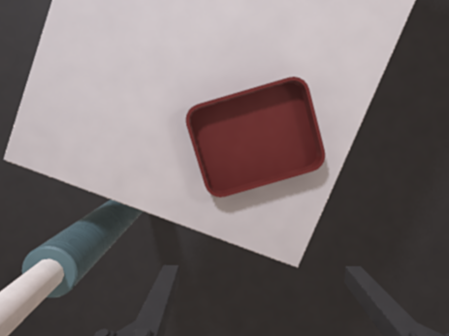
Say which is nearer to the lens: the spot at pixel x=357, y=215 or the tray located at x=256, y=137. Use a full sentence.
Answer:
Looking at the spot at pixel x=357, y=215 and the tray located at x=256, y=137, the camera sits closer to the tray located at x=256, y=137.
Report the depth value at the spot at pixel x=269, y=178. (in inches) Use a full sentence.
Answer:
From the lens, the spot at pixel x=269, y=178 is about 16.9 inches away.
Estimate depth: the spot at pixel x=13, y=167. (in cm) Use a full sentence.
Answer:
From the viewpoint of this photo, the spot at pixel x=13, y=167 is 109.4 centimetres away.
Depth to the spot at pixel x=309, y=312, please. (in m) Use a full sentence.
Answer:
Looking through the camera, the spot at pixel x=309, y=312 is about 1.212 metres away.
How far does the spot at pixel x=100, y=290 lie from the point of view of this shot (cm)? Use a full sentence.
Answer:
The spot at pixel x=100, y=290 appears at a camera distance of 118.2 centimetres.
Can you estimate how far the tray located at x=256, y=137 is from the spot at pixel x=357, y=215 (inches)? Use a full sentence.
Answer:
The Euclidean distance from the spot at pixel x=357, y=215 to the tray located at x=256, y=137 measures 36.3 inches.
